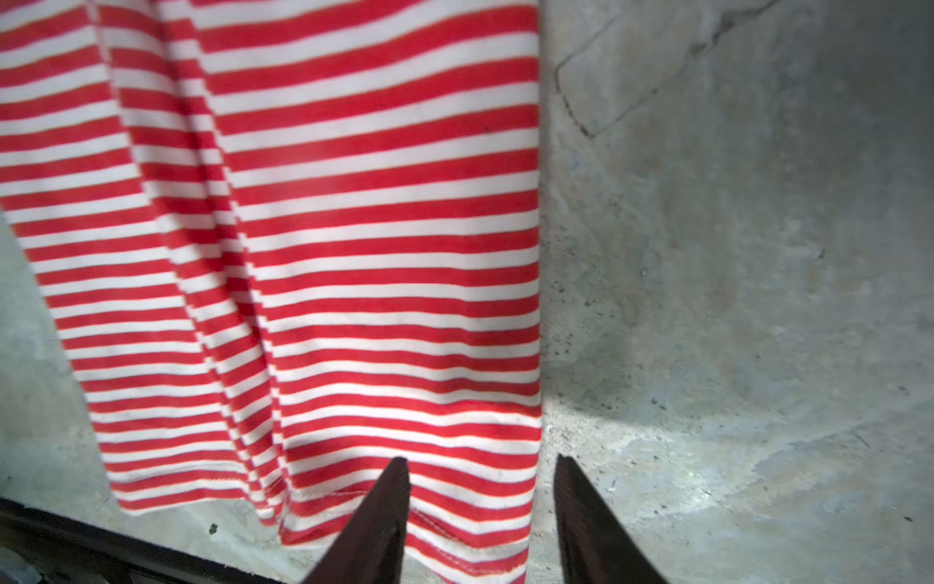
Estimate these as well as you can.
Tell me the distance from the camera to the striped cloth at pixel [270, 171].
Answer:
The striped cloth appears at a camera distance of 98 mm.
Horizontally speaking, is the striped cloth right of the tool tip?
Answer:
no
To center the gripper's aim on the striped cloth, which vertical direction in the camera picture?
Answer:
To line up on the striped cloth, the camera view shows the gripper should go up.
